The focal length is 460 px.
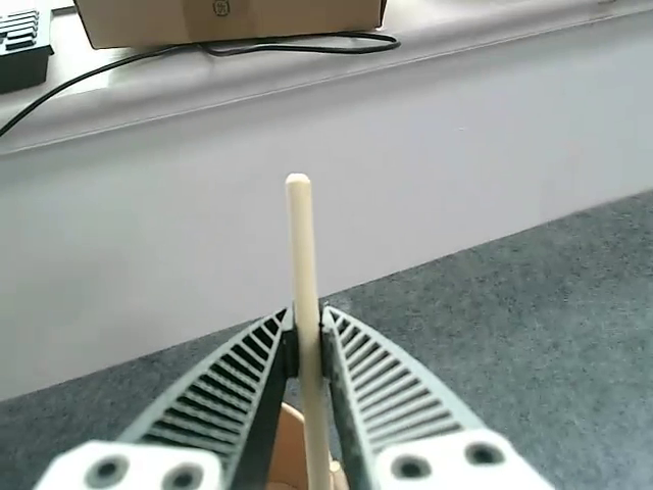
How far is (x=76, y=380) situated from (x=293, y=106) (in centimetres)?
34.7

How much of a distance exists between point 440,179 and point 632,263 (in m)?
0.254

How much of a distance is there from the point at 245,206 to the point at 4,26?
21.9 cm

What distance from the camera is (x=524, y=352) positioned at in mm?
445

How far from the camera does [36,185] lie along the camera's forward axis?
1.122ft

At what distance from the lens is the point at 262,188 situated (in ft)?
1.328

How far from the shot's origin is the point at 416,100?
0.404 metres

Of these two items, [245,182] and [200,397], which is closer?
[200,397]

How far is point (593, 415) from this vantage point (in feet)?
1.287

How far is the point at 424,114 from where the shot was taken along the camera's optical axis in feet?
1.368

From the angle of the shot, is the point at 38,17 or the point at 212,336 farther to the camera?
the point at 212,336

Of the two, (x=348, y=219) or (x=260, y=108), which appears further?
(x=348, y=219)

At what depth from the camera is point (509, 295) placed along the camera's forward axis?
504 millimetres

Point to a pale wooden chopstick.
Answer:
(298, 246)

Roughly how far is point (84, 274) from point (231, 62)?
22.3cm

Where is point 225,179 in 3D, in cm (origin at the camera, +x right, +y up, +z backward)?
(-8.3, 5.3, -38.8)

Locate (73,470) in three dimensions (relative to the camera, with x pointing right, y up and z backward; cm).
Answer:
(-3.9, -3.5, -7.1)

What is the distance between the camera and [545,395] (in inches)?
16.13
